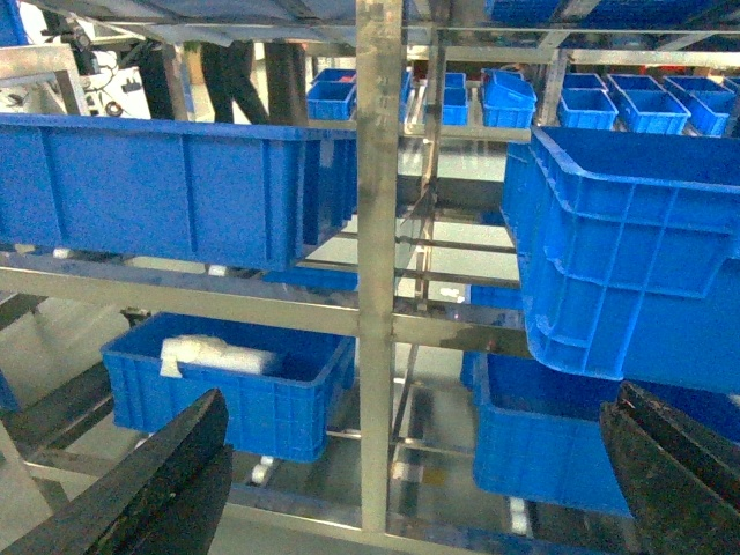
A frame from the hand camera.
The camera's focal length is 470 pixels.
Q: What's the distance from my viewpoint to the spot at x=698, y=291? No need to be exact. Write numbers in words.
A: thirty-four centimetres
Q: What's the distance from my viewpoint to the spot at x=96, y=146? No need to be exact. Write numbers in words.
A: fifty-six centimetres
Q: What's the distance from my viewpoint to the spot at x=235, y=276? No need to be exact. Write numbers in words.
A: sixty-one centimetres
Q: What's the distance from my viewpoint to the spot at x=177, y=140? No need to be exact. Write numbers in words.
A: fifty-four centimetres
Q: What's the distance from my viewpoint to the spot at x=416, y=327? No need to be exact. Write numbers in words.
A: fifty-two centimetres
Q: What's the distance from my viewpoint to the spot at x=215, y=290? No need to be exact. Write numbers in words.
A: fifty-six centimetres
Q: Now find how far the spot at x=177, y=140 is from the spot at x=219, y=371. No need to be exact. Write numbers in words.
A: forty-one centimetres
